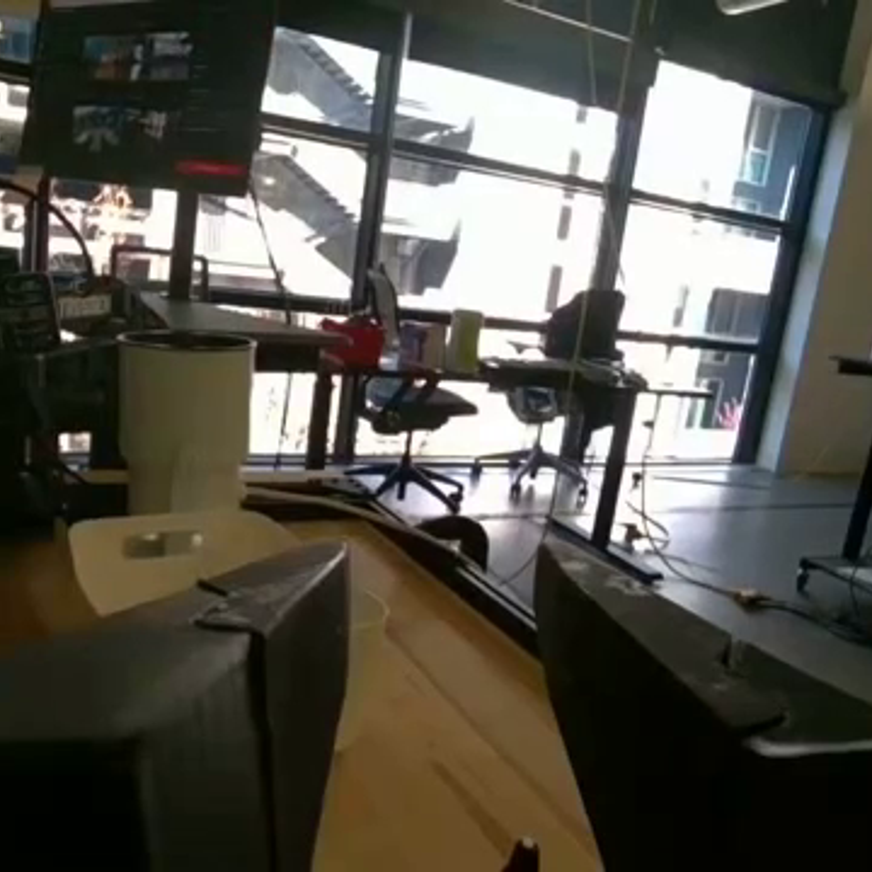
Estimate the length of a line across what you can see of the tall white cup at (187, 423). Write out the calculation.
True span ≈ 10.3 cm
Endpoints: (119, 423), (248, 423)
Apparent span = 248 − 119 = 129 px
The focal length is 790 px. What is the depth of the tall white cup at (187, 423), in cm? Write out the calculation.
Depth = focal length × true span ÷ apparent span = 790 × 10.3 ÷ 129 = 63.1 cm
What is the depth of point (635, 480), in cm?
425.3
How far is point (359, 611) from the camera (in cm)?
46.2
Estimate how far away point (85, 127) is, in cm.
124.4
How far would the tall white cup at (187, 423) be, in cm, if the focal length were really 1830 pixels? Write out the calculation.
Depth = focal length × true span ÷ apparent span = 1830 × 10.3 ÷ 129 = 146.1 cm
